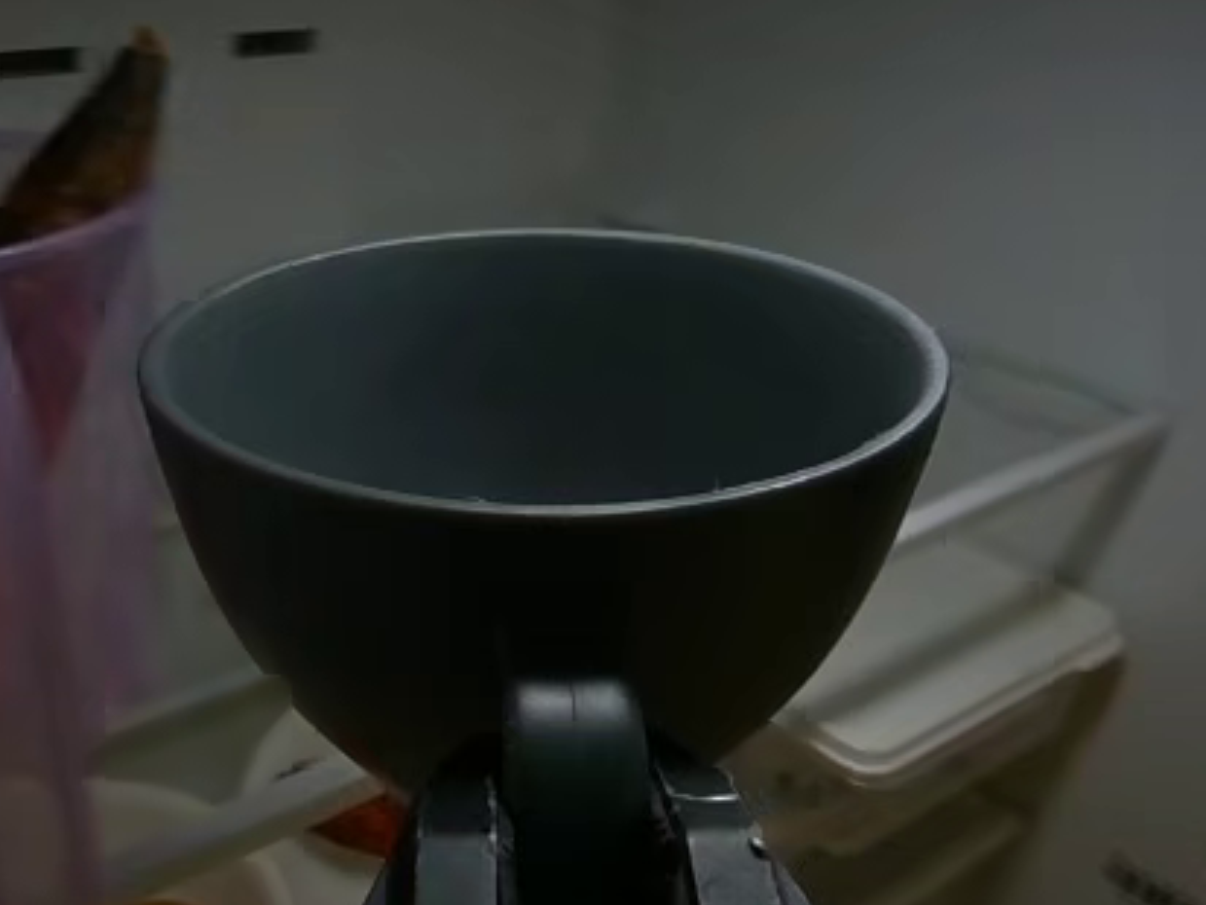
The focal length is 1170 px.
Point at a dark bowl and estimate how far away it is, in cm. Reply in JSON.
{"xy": [468, 465], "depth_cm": 18.9}
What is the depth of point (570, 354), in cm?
18.7
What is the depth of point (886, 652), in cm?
42.7
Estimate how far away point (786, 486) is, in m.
0.11
